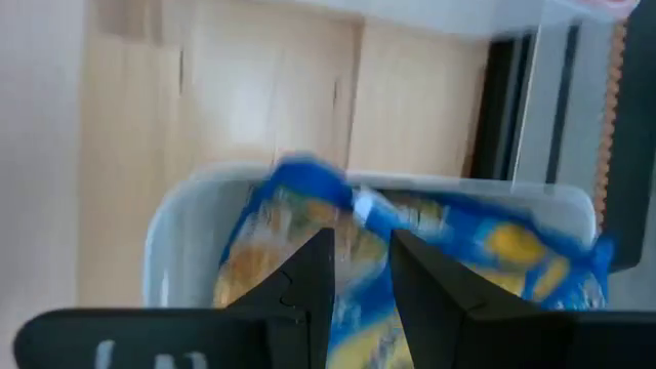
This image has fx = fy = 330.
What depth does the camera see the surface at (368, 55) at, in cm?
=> 19.5
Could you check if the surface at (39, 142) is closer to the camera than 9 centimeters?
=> No.
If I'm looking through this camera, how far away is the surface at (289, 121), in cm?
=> 18.3
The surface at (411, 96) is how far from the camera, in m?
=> 0.211
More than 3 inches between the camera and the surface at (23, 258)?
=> Yes.
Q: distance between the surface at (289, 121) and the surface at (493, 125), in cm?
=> 13.8
